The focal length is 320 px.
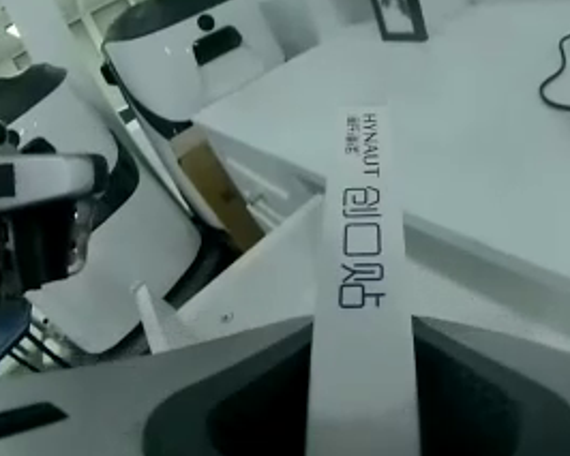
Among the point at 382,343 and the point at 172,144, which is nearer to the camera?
the point at 382,343

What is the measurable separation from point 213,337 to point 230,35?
93.5 centimetres

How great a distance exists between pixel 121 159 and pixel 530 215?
3.756 feet

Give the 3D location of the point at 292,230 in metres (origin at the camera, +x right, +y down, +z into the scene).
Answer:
(0.007, 0.002, 0.328)

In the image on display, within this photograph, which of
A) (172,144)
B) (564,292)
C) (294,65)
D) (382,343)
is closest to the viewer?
(382,343)

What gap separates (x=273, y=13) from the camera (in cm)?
122.1

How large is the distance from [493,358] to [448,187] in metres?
0.145

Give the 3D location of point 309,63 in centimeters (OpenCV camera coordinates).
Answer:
(3.8, -32.3, 58.4)

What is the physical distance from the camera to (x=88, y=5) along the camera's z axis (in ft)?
15.888

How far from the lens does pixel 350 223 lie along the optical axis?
11.0cm

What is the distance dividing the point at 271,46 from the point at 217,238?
76.6cm

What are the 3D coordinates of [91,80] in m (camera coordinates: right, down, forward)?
(-0.952, -0.643, 1.389)

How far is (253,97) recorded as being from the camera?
549 mm

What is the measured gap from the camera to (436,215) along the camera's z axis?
0.181 metres

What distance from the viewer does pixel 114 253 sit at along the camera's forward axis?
1028mm

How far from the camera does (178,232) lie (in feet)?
3.919

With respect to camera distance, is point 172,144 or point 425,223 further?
point 172,144

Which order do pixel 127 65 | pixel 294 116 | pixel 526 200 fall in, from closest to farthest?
pixel 526 200
pixel 294 116
pixel 127 65

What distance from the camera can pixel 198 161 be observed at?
77.8 centimetres

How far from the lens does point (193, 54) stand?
0.904 m

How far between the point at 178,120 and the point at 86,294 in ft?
2.042

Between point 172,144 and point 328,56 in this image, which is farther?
point 172,144

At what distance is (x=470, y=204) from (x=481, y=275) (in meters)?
0.140
